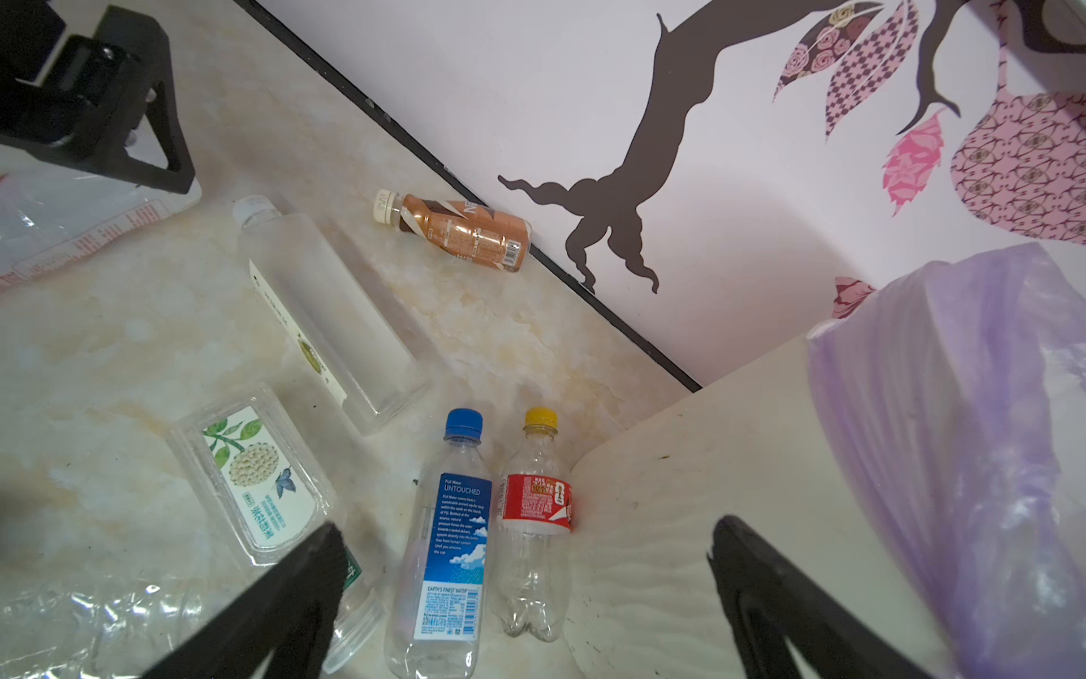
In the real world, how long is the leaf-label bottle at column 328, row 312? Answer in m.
close to 0.205m
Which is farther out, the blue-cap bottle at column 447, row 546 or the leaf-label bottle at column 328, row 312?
The leaf-label bottle is further.
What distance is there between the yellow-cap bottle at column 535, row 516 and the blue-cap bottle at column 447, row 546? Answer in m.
Looks like 0.068m.
